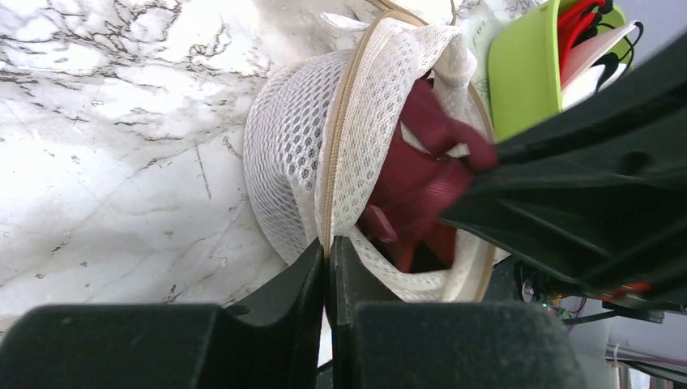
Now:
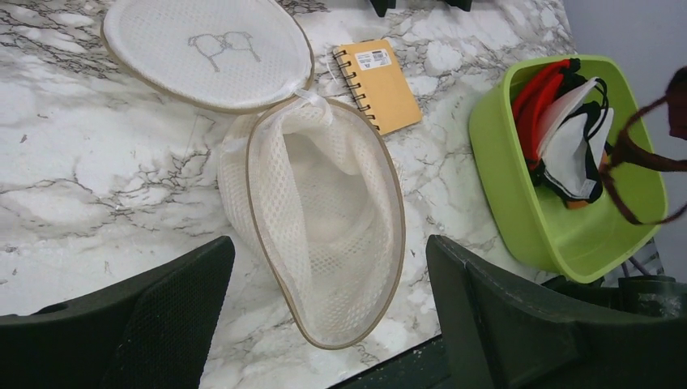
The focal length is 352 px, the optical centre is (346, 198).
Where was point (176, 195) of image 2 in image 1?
[120, 67]
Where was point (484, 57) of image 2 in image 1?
out of view
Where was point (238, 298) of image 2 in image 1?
[217, 243]
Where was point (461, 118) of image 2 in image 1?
[481, 48]
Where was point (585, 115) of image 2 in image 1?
[603, 66]
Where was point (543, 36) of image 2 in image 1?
out of view
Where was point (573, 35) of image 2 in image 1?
out of view
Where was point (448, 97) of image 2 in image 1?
[472, 18]
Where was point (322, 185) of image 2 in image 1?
hidden
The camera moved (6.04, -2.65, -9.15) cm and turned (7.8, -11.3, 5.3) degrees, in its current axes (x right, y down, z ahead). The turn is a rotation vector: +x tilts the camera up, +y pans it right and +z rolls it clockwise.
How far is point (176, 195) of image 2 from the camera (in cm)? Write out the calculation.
In image 1: (120, 67)
Lens distortion: small
Corrected for the turn = (120, 67) rotated by (-7.8, 11.3, -5.3) degrees = (206, 144)
Disparity in y = 144 - 195 = -51 px
Pixels from centre = 144 - 198 = -54 px
Depth = (focal length × move down - pixels from centre × move ahead) / disparity = (352 × (-2.65) - (-54) × (-9.15)) / (-51) = (-932.8 - 494.1) / (-51) = -1426.9 / (-51) = 28.0 cm
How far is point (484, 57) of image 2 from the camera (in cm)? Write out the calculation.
In image 1: out of view, so can't triangulate
Estimated depth ≈ 51.8 cm
